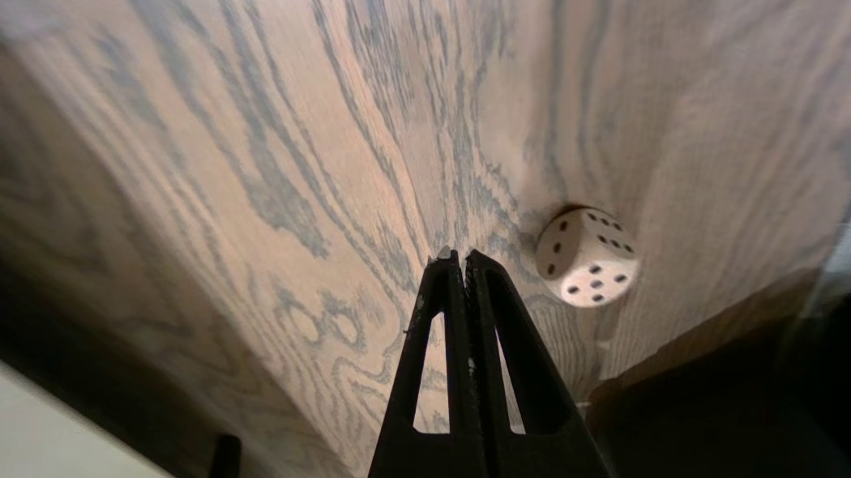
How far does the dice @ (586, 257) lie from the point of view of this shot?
Around 12.8in
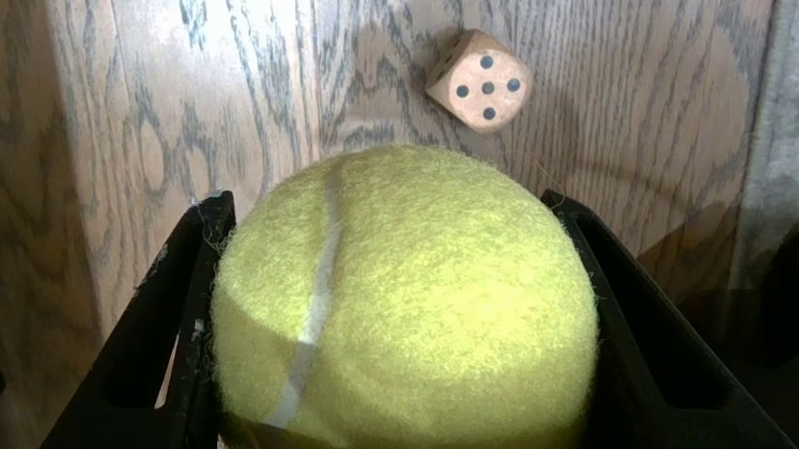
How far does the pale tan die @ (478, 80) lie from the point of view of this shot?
Around 14.5in
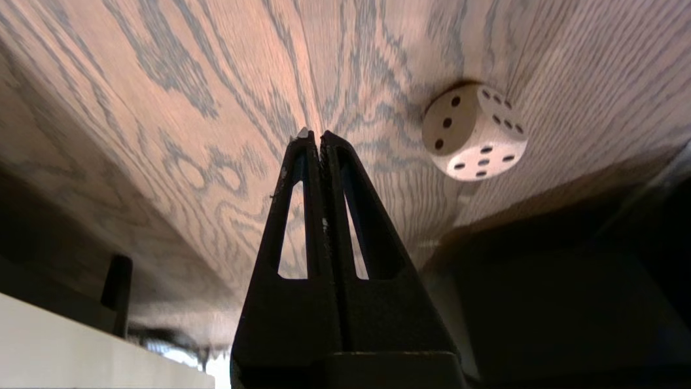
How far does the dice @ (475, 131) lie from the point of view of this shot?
Around 10.2in
